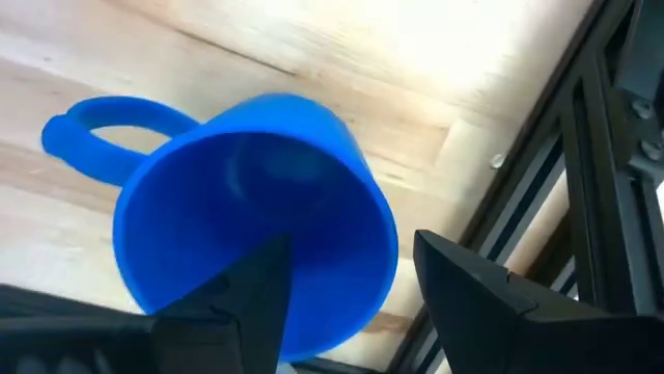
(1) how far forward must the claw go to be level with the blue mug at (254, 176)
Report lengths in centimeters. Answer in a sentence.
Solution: Along the tool axis, the blue mug at (254, 176) sits beyond the tool tip by 7.3 centimeters.
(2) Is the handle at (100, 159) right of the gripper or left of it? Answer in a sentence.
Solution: To bring the tool in line with the handle at (100, 159), nudge it left.
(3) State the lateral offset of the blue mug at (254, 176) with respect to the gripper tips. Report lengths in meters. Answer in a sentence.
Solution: The arm's lateral step to align the jaws with the blue mug at (254, 176) is 0.051 meters left.
